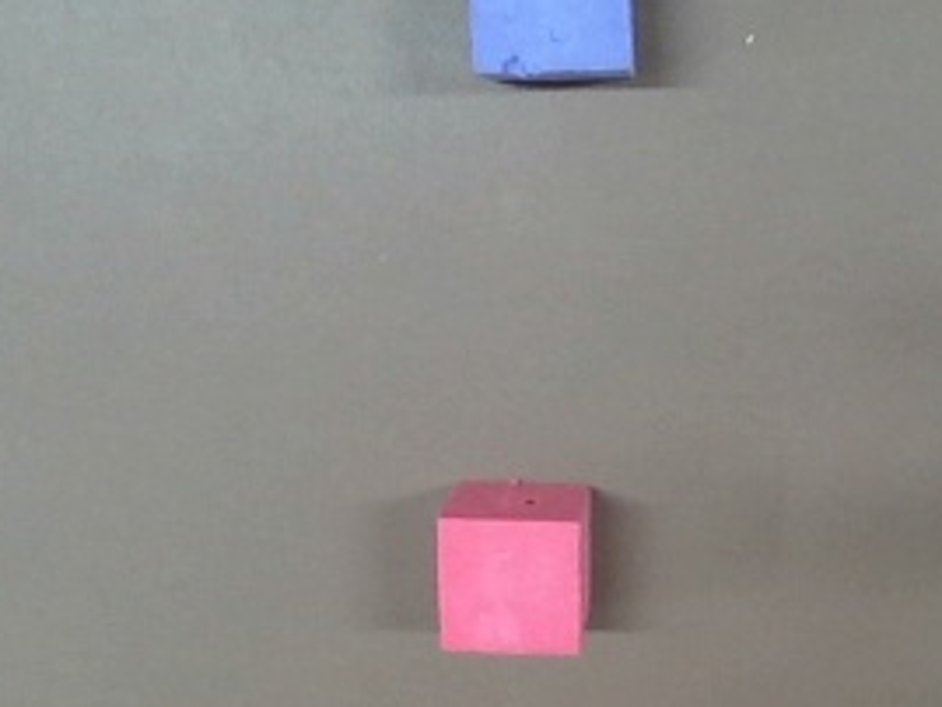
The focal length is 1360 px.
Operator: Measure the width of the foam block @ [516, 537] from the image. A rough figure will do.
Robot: Looks like 6 centimeters.
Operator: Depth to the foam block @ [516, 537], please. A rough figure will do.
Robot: The depth is 56 centimeters.
